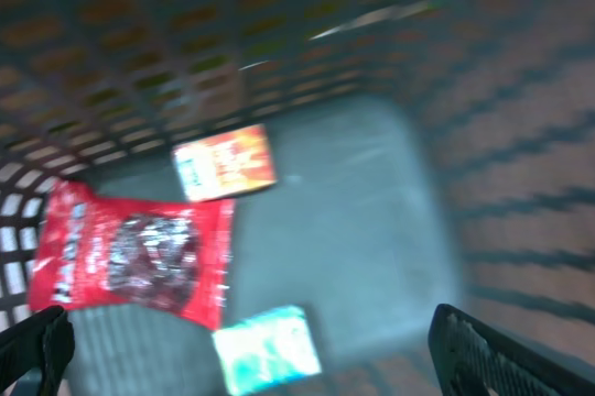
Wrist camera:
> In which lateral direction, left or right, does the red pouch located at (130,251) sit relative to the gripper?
left
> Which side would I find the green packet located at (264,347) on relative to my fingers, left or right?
right
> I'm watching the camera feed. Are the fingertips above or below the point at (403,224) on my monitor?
below
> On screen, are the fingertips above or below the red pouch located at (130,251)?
below
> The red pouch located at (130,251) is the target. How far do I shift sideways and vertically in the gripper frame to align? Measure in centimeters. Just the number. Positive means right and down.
[-10.4, 10.3]
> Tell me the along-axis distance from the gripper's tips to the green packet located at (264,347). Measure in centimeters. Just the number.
14.0
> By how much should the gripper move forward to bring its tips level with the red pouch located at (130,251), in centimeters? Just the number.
18.5
